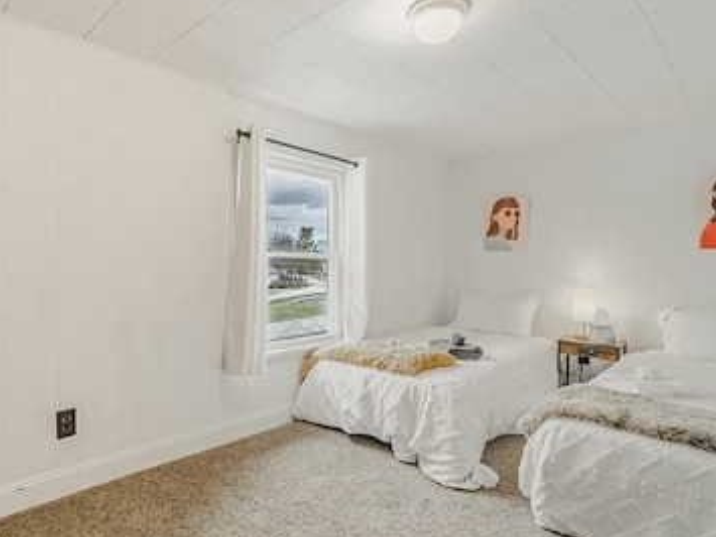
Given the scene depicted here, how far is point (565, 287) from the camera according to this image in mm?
4237

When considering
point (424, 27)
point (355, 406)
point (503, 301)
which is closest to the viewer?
point (424, 27)

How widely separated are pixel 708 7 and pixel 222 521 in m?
2.89

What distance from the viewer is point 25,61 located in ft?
6.33

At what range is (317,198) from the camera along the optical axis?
371cm

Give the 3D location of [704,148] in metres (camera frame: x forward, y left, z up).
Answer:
(3.70, -2.40, 0.85)

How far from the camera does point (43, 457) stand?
201 cm

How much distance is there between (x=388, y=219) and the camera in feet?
13.6

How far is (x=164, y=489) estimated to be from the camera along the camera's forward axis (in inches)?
86.8

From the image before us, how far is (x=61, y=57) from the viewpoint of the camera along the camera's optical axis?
2049mm

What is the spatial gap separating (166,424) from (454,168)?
3585 mm

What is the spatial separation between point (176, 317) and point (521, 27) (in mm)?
2208

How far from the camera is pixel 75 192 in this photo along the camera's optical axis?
6.92 ft

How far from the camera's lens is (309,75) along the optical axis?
2642mm

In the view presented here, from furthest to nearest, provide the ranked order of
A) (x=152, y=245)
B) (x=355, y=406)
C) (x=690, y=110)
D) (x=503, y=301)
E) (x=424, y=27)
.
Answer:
(x=503, y=301)
(x=690, y=110)
(x=355, y=406)
(x=152, y=245)
(x=424, y=27)

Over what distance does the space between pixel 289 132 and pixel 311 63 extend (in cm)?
80

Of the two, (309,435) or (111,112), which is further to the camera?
(309,435)

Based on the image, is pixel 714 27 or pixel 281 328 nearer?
pixel 714 27

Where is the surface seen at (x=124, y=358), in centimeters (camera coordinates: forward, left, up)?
(231, 122, -46)

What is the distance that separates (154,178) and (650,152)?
141 inches

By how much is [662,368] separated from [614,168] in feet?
5.67

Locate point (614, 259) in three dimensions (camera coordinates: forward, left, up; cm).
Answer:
(403, -196, 7)

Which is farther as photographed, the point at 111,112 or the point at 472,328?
the point at 472,328
